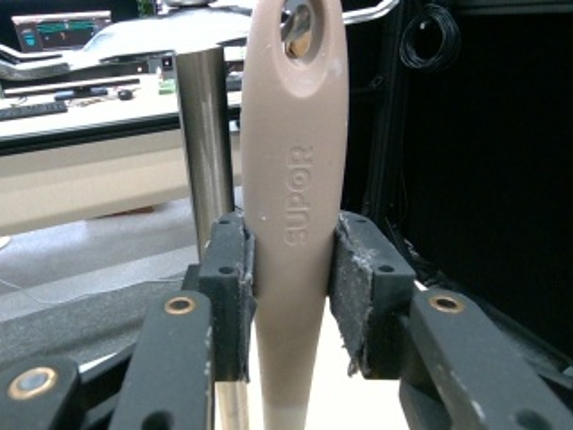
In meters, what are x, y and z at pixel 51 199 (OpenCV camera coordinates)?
(-0.930, -0.060, 1.465)

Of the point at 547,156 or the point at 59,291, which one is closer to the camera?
the point at 547,156

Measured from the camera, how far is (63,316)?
1.52m

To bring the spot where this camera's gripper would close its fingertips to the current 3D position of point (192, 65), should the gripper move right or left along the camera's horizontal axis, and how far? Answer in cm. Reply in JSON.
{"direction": "left", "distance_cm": 3.5}

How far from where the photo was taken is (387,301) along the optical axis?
0.08m

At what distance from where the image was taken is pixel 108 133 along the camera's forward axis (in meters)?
0.99

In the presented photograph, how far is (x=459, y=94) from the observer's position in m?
1.28

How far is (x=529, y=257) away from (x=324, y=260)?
1.30 meters

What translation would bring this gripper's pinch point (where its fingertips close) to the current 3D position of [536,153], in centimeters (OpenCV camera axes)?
(67.4, -17.5, 98.6)

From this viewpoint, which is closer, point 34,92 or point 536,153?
point 536,153

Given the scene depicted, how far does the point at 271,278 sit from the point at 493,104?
1.29m

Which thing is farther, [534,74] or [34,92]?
[34,92]

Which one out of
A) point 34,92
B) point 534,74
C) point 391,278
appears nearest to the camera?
point 391,278

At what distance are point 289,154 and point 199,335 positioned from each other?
0.141 ft

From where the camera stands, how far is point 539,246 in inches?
45.23

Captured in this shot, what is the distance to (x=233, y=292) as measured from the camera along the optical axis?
0.251ft

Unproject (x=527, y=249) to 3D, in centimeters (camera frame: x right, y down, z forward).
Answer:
(70.2, 10.3, 118.5)

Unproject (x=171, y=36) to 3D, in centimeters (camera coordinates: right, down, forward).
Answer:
(-3.2, -5.0, 10.6)

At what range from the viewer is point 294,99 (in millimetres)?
81

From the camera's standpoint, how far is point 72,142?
3.161 ft

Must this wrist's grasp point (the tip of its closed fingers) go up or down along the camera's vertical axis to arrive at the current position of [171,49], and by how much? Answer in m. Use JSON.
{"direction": "up", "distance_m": 0.053}

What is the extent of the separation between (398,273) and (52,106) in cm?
172.6

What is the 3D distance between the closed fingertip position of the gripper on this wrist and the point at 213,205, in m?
0.06

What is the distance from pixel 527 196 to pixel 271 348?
123.9 centimetres

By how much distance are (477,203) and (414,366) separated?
138.1 cm

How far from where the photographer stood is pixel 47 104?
1.49 m

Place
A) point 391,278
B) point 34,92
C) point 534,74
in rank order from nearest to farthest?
point 391,278
point 534,74
point 34,92
